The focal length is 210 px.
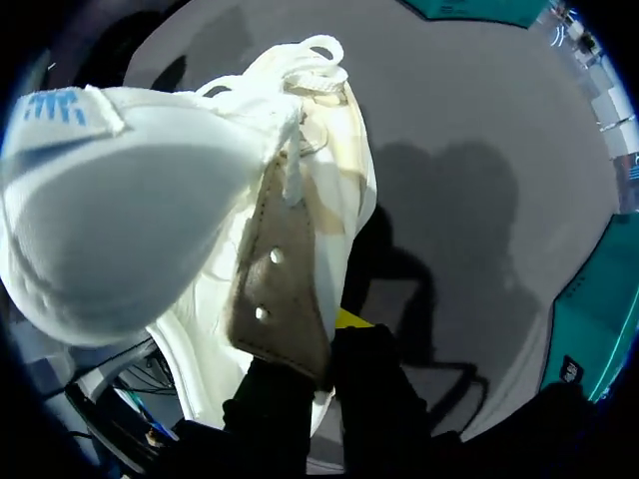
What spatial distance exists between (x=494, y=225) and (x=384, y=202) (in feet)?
0.38

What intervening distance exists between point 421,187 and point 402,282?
0.285 feet

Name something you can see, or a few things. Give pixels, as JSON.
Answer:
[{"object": "tongue", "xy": [111, 200]}]

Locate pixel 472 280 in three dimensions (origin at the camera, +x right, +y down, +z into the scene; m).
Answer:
(0.143, 0.049, 0.163)

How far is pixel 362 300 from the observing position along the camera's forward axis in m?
0.18

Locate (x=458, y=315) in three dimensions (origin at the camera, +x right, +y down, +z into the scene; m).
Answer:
(0.133, 0.085, 0.166)

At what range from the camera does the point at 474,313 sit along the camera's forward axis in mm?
163

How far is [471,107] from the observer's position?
0.497 feet

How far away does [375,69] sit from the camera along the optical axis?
0.555 ft

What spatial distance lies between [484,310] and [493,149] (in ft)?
0.54

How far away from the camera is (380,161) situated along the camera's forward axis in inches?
6.90

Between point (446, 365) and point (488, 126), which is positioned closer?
point (488, 126)

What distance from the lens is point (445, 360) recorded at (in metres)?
0.17

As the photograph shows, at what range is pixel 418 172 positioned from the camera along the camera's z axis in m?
0.17

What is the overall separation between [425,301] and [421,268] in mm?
33

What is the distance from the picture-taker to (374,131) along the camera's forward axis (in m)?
0.17
